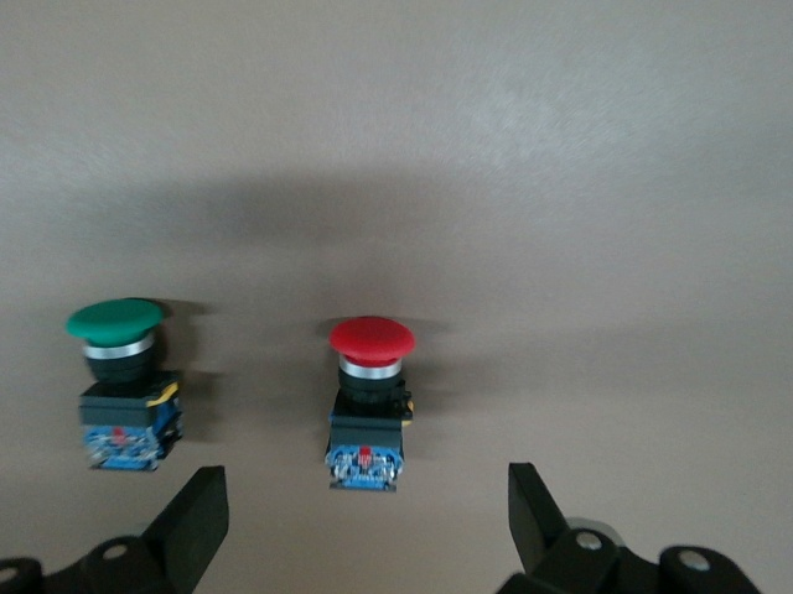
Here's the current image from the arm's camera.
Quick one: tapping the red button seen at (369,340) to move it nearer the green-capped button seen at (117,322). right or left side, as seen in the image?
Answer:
right
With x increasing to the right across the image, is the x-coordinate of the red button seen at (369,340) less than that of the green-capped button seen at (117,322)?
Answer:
no
